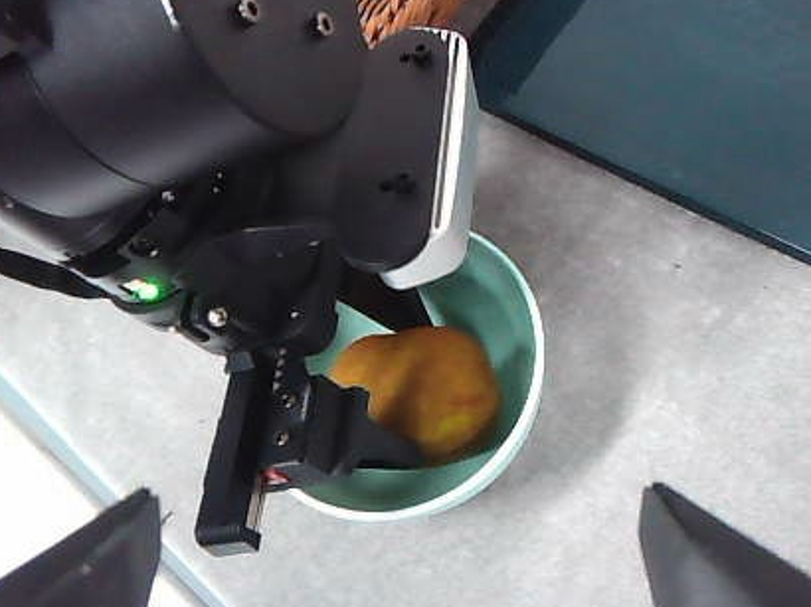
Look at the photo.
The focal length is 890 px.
1. Report the distance the bowl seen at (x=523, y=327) lies ahead of the fingertips along the gripper's heading. I need it in mm. Roughly is fine. Just the number.
207
2. How long is a straight line from the fingertips to the flat dark tray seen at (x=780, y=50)? I need it in mm. Roughly is fine. Just the number.
344
3. How far to the side of the end effector does the bowl lie? I need it in mm. Roughly is fine. Just the number. Count right as positive.
+46
